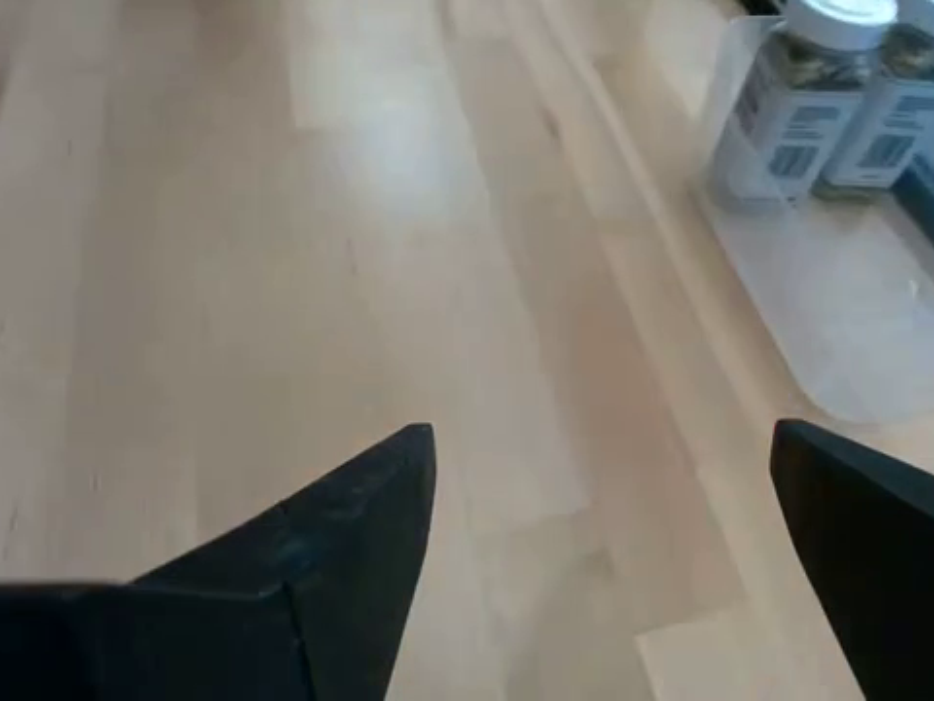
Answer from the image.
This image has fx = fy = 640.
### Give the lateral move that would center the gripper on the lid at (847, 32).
11.7 cm right

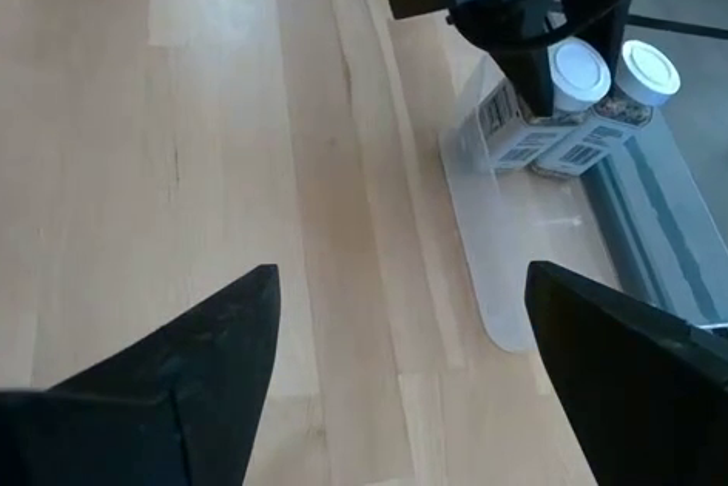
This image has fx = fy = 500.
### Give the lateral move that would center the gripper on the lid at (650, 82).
17.3 cm right

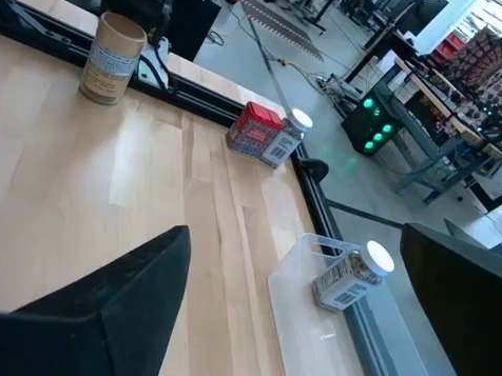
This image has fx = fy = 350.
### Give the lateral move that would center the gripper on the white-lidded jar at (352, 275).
10.3 cm right

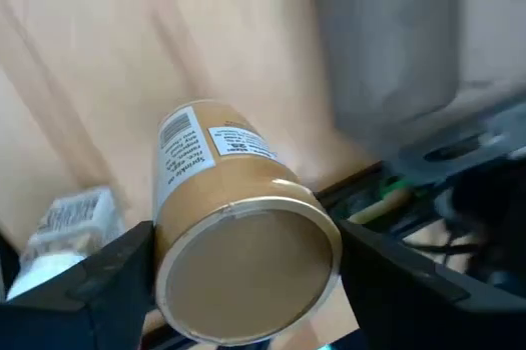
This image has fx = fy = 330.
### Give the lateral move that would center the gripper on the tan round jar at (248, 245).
0.3 cm left

